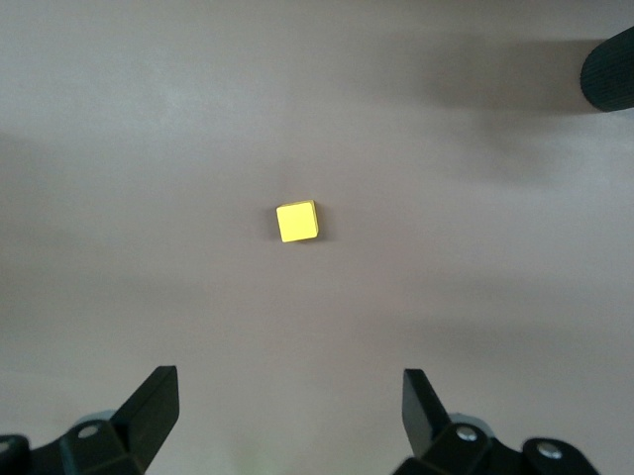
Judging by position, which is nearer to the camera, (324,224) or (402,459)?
(324,224)

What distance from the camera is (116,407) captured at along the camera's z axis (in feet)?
2.144

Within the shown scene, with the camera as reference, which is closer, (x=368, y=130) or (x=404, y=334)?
(x=368, y=130)

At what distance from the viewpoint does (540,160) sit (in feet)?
1.791

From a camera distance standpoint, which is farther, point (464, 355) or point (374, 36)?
point (464, 355)

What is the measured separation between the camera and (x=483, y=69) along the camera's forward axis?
0.529 meters

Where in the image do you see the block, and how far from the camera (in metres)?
(297, 222), 0.530 metres

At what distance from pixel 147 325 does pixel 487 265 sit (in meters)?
0.547

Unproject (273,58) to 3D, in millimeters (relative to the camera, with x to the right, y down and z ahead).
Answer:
(-65, -256, 542)

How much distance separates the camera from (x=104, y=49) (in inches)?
21.75

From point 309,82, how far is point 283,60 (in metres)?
0.047

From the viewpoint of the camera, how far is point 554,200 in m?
0.554

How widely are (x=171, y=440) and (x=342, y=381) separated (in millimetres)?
318

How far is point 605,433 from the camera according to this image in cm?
61.1

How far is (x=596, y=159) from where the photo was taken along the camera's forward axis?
1.776 feet

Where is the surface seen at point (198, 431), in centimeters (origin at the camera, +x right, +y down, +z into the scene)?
(-20.7, 33.1, 65.3)

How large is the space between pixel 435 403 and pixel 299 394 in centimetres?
55.2

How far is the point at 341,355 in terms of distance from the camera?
61.4 cm
